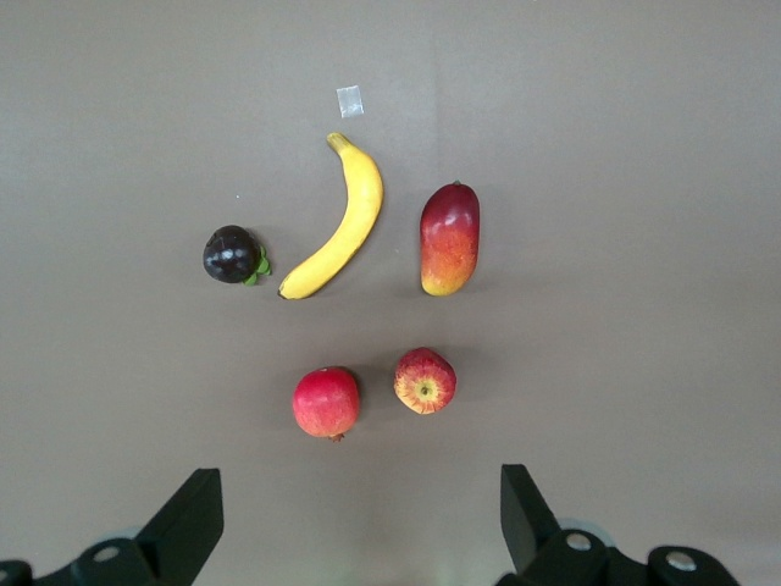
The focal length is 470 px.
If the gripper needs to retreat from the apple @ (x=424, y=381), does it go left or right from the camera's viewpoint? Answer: Left
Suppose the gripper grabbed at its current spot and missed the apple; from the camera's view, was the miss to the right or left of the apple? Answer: Left
